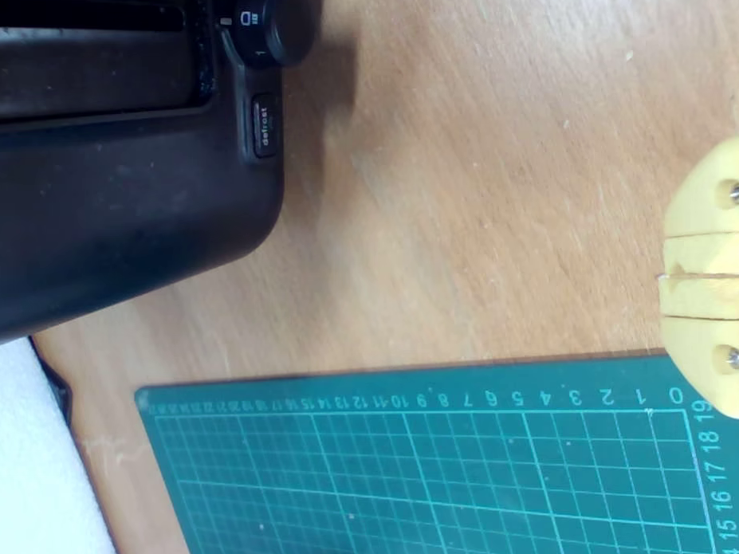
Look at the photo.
How much more depth does the knob located at (290, 27) have than the surface at (42, 145)?
[A] 9 cm
[B] 7 cm

B

Which is nearer to the camera, would you say: the surface at (67, 240) or the surface at (197, 509)?
[A] the surface at (67, 240)
[B] the surface at (197, 509)

A

What's the depth to the surface at (478, 188)?
[A] 28 cm
[B] 14 cm

A

Say the depth of the surface at (433, 394).
[A] 67 cm
[B] 97 cm
[C] 47 cm
[D] 33 cm

D

the surface at (567, 96) further from lens than the surface at (282, 239)
[A] Yes
[B] No

B

How much distance lies between the surface at (478, 188) and the surface at (282, 239), point to point?
[A] 20 cm
[B] 5 cm
[C] 13 cm
[D] 8 cm

C

